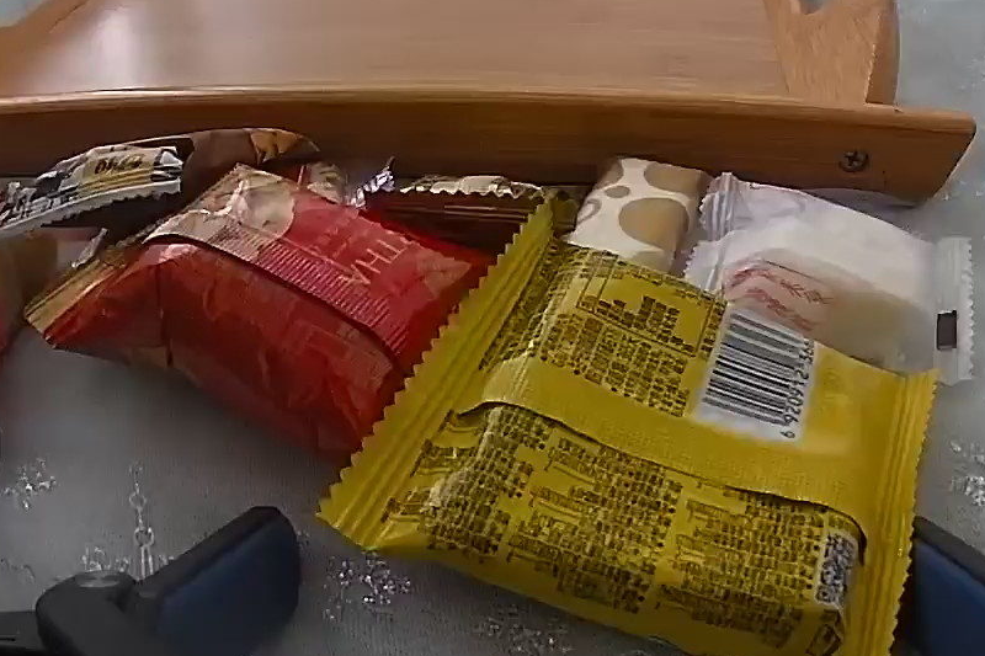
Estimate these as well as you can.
**Edge to edge, how wide is the yellow pack @ <660, 446>?
(a) 0.045 meters
(b) 0.084 meters
(c) 0.298 meters
(d) 0.158 meters**
b

**How far is the empty wooden tray @ <402, 15> located from the big red pack @ <278, 298>?
(a) 0.105 meters
(b) 0.682 meters
(c) 0.365 meters
(d) 0.196 meters**
d

**Find the depth of the yellow pack @ <660, 446>.
(a) 0.289 meters
(b) 0.143 meters**
b

